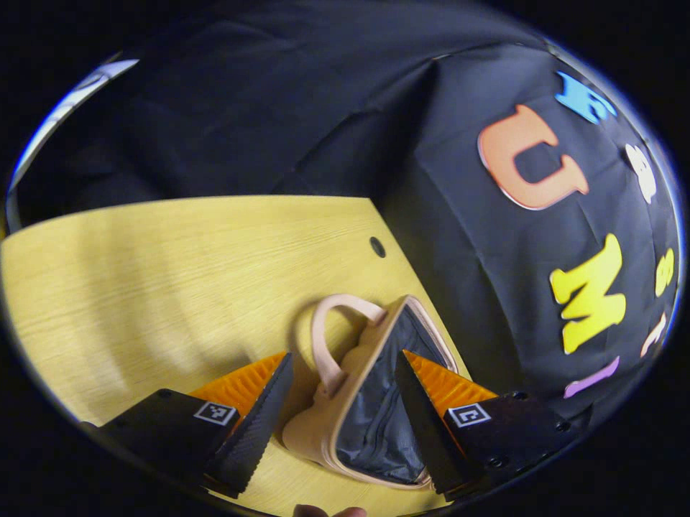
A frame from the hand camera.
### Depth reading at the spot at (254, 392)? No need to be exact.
9 centimeters

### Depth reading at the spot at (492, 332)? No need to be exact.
51 centimeters

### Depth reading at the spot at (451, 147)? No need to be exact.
44 centimeters

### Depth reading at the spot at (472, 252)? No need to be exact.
50 centimeters

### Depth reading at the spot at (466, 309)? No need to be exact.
54 centimeters

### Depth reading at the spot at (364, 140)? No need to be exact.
51 centimeters

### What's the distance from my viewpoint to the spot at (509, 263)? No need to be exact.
45 centimeters

